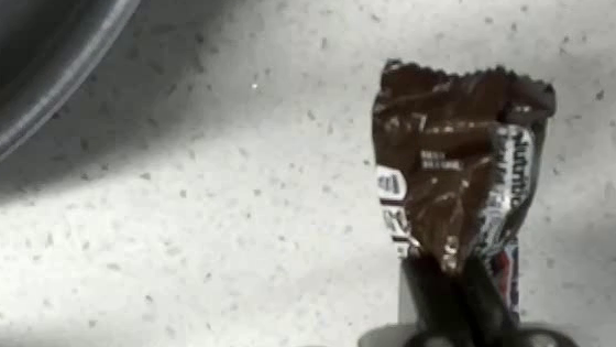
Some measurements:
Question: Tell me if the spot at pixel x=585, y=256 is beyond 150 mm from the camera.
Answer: Yes

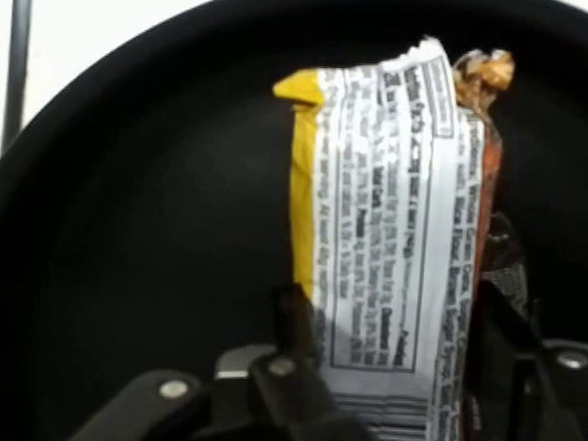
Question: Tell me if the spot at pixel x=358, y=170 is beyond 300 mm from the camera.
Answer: No

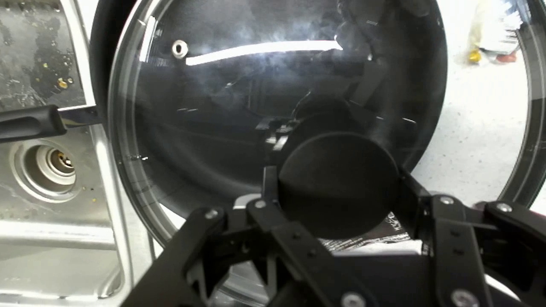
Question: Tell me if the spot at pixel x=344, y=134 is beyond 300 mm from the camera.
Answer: No

